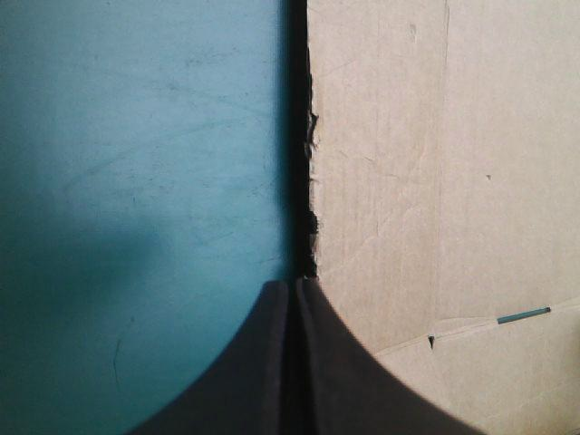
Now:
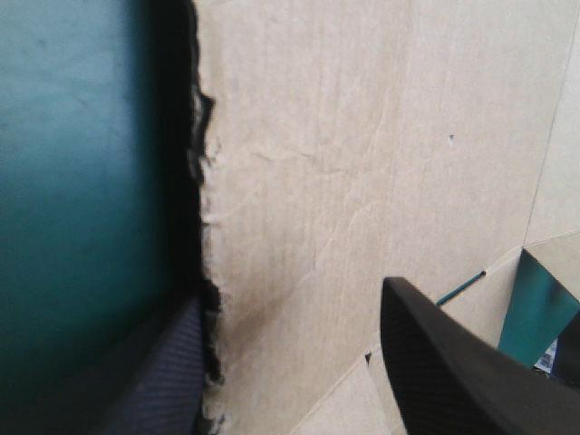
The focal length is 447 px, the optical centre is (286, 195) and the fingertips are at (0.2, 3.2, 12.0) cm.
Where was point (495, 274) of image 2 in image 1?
[562, 314]
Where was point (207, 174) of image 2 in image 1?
[313, 152]
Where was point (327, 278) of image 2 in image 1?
[387, 246]
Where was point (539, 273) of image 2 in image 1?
out of view
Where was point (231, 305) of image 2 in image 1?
[323, 231]
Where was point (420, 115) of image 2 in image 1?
[456, 156]
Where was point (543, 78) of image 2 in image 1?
[577, 145]
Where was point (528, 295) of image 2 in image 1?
out of view
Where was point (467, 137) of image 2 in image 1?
[504, 179]
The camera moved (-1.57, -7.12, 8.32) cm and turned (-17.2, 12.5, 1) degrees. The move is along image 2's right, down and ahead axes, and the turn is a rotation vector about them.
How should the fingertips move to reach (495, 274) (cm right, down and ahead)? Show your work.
Same point in image 1: (562, 314)
Lens distortion: small
Without the rotation = (562, 314) rotated by (17.2, -12.5, -1) degrees = (436, 168)
Shift in y = 168 - 274 = -106 px
Pixels from centre = 168 - 195 = -27 px
Depth = (focal length * move down - pixels from centre * move ahead) / shift = (447 * (-7.12) - (-27) * 8.32) / (-106) = (-3182.64 - (-224.64)) / (-106) = -2958 / (-106) = 27.9 cm
Right of the camera = (x - centre x) * depth / focal length = (495 - 286) * 27.9 / 447 = 13.0 cm
Down from the camera = (y - centre y) * depth / focal length = (274 - 195) * 27.9 / 447 = 4.9 cm
From the fingertips = (right, down, depth) - fingertips = (13.0, 4.9, 27.9) - (0.2, 3.2, 12.0) = (12.8, 1.7, 15.9) cm
Between the fingers? no
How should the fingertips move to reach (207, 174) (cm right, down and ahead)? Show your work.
Same point in image 1: (313, 152)
Lens distortion: small
Without the rotation = (313, 152) rotated by (17.2, -12.5, -1) degrees = (210, 7)
Shift in y = 7 - 174 = -167 px
Pixels from centre = 7 - 195 = -188 px
Depth = (focal length * move down - pixels from centre * move ahead) / shift = (447 * (-7.12) - (-188) * 8.32) / (-167) = (-3182.64 - (-1564.16)) / (-167) = -1618.48 / (-167) = 9.7 cm
Right of the camera = (x - centre x) * depth / focal length = (207 - 286) * 9.7 / 447 = -1.7 cm
Down from the camera = (y - centre y) * depth / focal length = (174 - 195) * 9.7 / 447 = -0.5 cm
From the fingertips = (right, down, depth) - fingertips = (-1.7, -0.5, 9.7) - (0.2, 3.2, 12.0) = (-1.9, -3.7, -2.3) cm
Between the fingers? no
